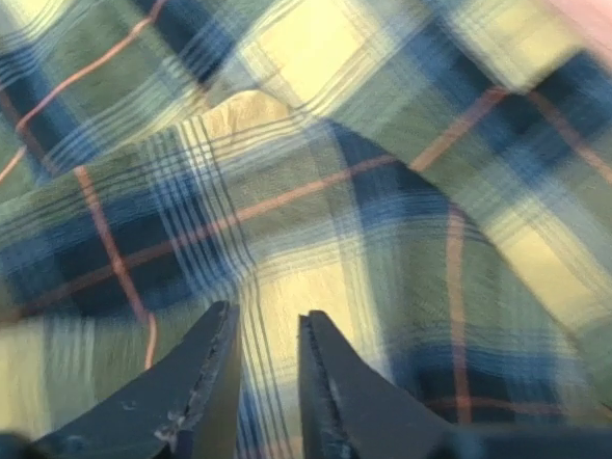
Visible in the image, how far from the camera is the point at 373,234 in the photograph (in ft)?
0.959

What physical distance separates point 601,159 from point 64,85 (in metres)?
0.245

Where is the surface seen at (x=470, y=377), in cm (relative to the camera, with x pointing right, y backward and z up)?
(6.8, -28.2, -6.2)

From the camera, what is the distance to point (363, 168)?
289 mm

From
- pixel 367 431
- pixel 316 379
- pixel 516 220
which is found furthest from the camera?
pixel 516 220

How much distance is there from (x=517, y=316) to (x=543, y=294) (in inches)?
0.54

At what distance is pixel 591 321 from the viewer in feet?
0.884

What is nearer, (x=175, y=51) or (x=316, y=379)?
(x=316, y=379)

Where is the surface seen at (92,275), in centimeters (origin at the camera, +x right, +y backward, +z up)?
(-9.9, -30.4, -2.1)

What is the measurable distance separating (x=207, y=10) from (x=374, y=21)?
0.076m

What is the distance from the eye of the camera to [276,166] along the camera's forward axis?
0.979ft

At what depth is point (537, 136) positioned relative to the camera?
0.878ft

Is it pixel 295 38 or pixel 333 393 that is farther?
pixel 295 38

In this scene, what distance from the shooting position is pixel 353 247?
0.966ft

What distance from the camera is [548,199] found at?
0.270 meters

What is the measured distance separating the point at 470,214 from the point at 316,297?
7.4 centimetres

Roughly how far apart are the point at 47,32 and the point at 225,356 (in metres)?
0.274

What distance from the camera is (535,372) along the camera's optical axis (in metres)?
0.276

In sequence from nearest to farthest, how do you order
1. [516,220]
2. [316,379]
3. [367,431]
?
[367,431] → [316,379] → [516,220]

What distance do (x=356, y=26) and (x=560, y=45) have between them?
0.258ft

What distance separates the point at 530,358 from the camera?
277 mm

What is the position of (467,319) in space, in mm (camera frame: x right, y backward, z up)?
(67, -284, -38)
